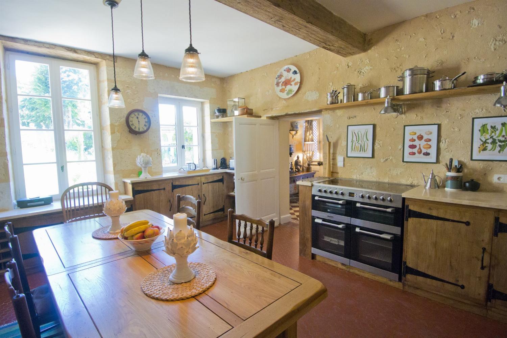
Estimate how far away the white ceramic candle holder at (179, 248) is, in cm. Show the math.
Opposite edges: (177, 213), (186, 282)
True span ~ 33.3 cm
Span in the image = sqrt((186 - 177)**2 + (282 - 213)**2) = 70 px
Focal length ~ 250 px
Distance = focal length * true span / span in the image = 250 * 33.3 / 70 = 118.9 cm
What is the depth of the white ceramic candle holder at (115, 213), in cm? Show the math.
Opposite edges: (118, 191), (108, 232)
True span ~ 31.6 cm
Span in the image = sqrt((118 - 108)**2 + (232 - 191)**2) = 42 px
Distance = focal length * true span / span in the image = 250 * 31.6 / 42 = 188.1 cm
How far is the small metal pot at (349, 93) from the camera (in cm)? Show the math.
Opposite edges: (348, 83), (348, 102)
True span ~ 22.4 cm
Span in the image = 102 - 83 = 19 px
Distance = focal length * true span / span in the image = 250 * 22.4 / 19 = 294.7 cm
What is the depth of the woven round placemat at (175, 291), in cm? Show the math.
Opposite edges: (140, 286), (216, 277)
True span ~ 36.1 cm
Span in the image = sqrt((216 - 140)**2 + (286 - 277)**2) = 77 px
Distance = focal length * true span / span in the image = 250 * 36.1 / 77 = 117.2 cm
